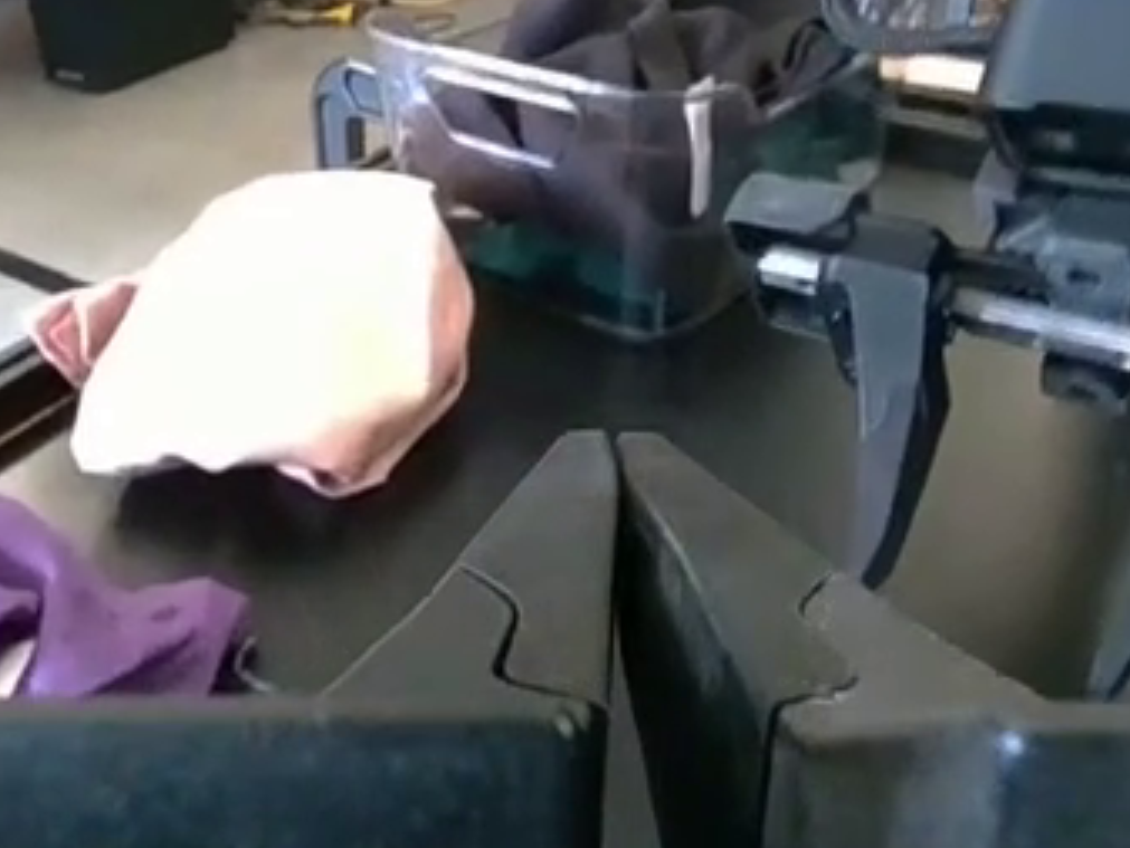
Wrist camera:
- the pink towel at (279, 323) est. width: 137 millimetres
